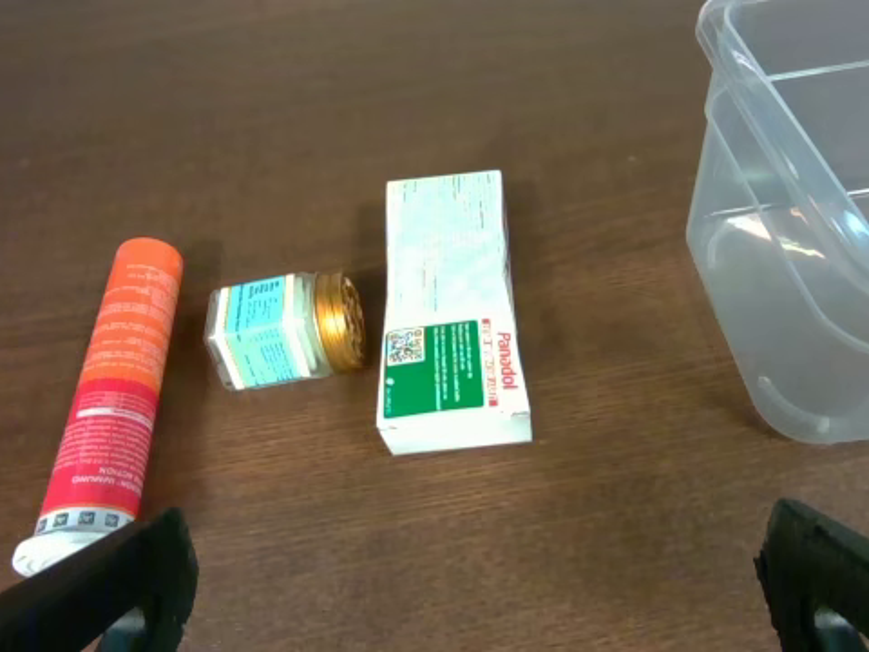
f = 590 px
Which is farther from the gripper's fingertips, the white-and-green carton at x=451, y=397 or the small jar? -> the small jar
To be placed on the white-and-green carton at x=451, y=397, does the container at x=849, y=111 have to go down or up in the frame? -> down
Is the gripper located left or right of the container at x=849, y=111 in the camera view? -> left
